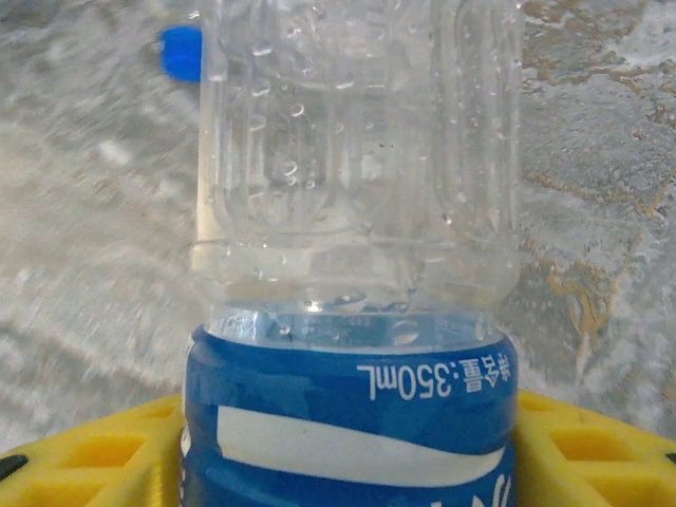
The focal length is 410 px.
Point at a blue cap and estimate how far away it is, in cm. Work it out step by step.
Pixel: (182, 41)
Edges: (181, 25), (181, 79)
Size in the image = 79 − 25 = 54 px
Physical size ≈ 2.8 cm
Distance = focal length × physical size ÷ size in the image = 410 × 2.8 ÷ 54 = 21.3 cm
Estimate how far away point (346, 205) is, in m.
0.219
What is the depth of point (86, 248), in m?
0.276
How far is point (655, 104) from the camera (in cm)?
17.3
